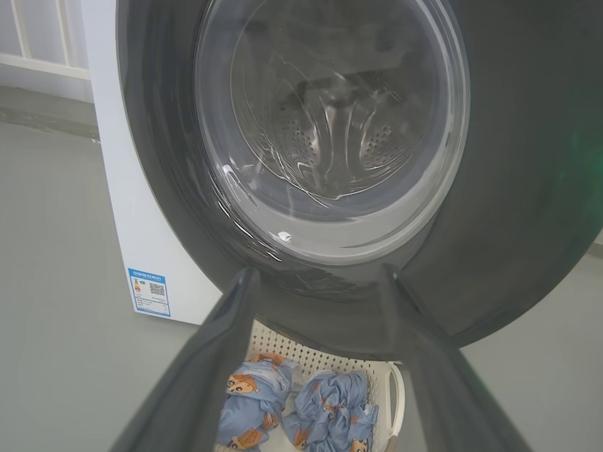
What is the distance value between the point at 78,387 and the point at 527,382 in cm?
88.6

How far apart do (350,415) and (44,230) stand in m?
0.868

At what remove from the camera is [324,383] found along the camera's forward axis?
0.471 m

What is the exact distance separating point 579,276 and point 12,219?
1.833 metres

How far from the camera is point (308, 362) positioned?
56.3 cm

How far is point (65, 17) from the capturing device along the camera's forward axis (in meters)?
1.160

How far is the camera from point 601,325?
2.732 feet

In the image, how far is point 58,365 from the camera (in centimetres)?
53.3

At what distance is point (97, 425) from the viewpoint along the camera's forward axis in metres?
0.464

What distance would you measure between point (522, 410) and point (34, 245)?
1.161m

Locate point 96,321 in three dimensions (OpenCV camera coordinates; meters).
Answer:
(-0.401, 0.187, 0.619)

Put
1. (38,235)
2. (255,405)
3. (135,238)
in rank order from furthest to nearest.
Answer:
(38,235) → (135,238) → (255,405)

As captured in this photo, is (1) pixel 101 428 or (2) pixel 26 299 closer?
(1) pixel 101 428

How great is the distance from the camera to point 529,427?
53.5 centimetres

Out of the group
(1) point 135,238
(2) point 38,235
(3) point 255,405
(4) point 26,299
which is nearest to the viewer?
(3) point 255,405

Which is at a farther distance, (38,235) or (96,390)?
(38,235)

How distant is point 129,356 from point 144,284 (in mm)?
133

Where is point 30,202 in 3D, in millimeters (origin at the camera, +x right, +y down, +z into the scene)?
(-766, -66, 914)

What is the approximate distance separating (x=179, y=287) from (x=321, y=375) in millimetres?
296

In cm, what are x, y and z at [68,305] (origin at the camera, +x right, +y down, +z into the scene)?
(-47.0, 16.1, 64.1)

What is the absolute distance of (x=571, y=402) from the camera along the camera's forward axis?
23.39 inches

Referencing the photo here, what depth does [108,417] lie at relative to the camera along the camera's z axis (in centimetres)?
47.5

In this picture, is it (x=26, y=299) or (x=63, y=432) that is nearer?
(x=63, y=432)
